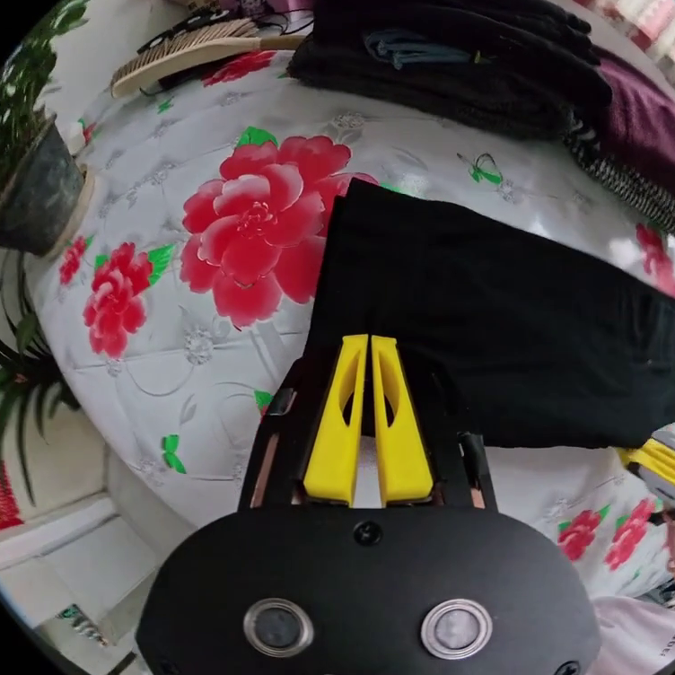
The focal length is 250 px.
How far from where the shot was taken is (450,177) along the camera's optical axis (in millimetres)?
223

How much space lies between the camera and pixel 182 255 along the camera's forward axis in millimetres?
247

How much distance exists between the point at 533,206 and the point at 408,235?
0.559 feet

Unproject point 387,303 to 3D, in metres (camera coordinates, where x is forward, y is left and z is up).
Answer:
(0.211, -0.042, 0.029)

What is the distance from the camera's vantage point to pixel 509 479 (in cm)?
18.5

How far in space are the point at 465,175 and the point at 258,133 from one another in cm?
26.0

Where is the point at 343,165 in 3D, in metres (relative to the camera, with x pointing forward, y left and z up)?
(0.235, -0.001, 0.183)

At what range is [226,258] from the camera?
0.783 feet

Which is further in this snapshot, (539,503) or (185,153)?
(185,153)

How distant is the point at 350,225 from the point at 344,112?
0.605ft

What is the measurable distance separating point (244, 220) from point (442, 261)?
0.20 meters

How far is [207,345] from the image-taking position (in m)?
0.23

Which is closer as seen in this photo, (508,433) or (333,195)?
(508,433)

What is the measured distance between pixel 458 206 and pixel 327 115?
0.21 meters

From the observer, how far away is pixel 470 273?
209mm

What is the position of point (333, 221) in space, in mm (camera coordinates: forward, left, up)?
(224, 6, 109)

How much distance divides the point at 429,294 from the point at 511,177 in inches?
7.80

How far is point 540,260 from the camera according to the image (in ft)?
0.67

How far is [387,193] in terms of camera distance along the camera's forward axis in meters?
0.22

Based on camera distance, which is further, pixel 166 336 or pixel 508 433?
pixel 166 336

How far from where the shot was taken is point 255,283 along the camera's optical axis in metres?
0.23
